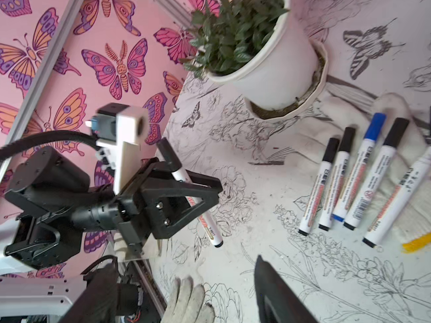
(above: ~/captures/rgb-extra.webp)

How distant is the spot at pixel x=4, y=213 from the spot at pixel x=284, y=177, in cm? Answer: 76.0 cm
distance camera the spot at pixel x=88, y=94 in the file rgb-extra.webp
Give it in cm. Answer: 64.5 cm
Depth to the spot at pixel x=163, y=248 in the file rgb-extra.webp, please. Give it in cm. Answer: 56.2 cm
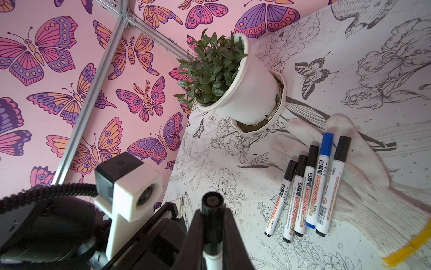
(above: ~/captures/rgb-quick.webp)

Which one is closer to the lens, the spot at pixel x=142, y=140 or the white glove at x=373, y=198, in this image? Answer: the white glove at x=373, y=198
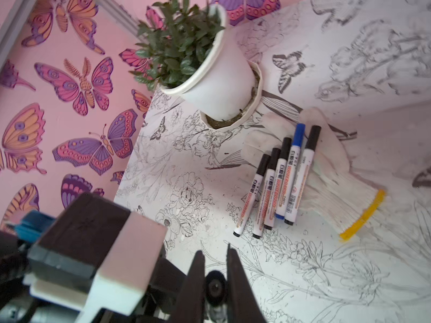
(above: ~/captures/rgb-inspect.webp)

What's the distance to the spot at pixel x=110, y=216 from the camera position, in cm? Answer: 8.1 cm
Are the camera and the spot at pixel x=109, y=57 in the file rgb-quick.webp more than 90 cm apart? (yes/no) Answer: no
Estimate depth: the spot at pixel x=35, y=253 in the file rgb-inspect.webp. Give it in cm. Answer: 6.6 cm
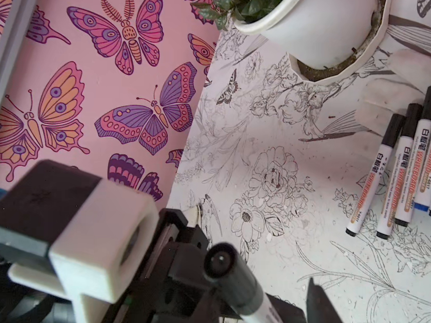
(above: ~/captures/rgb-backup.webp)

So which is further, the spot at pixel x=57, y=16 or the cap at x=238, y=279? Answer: the spot at pixel x=57, y=16
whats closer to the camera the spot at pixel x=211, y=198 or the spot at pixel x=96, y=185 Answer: the spot at pixel x=96, y=185
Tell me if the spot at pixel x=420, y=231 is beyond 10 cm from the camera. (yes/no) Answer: yes
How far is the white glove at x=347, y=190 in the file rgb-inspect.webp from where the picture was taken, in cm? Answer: 23.0 cm
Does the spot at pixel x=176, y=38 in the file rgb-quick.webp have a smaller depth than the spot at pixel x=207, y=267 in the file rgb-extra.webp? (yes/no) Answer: no
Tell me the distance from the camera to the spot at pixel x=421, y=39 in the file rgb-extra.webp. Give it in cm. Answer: 33.2 cm
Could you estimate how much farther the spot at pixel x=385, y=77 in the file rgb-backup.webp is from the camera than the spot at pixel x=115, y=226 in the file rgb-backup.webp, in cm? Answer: 19.2 cm
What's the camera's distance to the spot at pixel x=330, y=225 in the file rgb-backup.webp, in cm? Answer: 31.8 cm
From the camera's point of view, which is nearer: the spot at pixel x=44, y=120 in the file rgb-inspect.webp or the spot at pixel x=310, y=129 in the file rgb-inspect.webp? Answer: the spot at pixel x=310, y=129 in the file rgb-inspect.webp
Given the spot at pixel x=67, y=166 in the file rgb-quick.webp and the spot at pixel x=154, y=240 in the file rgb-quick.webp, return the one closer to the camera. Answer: the spot at pixel x=154, y=240 in the file rgb-quick.webp
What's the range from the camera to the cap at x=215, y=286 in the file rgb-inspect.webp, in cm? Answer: 8.3 cm
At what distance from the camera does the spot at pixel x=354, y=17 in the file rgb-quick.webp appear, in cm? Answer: 27.9 cm
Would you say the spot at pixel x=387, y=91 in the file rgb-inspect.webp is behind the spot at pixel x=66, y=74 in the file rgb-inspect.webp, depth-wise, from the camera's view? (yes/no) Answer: no
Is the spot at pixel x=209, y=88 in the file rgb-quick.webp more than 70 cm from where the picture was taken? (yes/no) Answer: no
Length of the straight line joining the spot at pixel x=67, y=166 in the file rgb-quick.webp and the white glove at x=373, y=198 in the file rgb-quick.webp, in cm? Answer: 81.8 cm
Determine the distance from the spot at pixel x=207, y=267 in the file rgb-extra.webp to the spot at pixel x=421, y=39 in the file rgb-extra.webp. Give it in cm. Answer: 46.3 cm
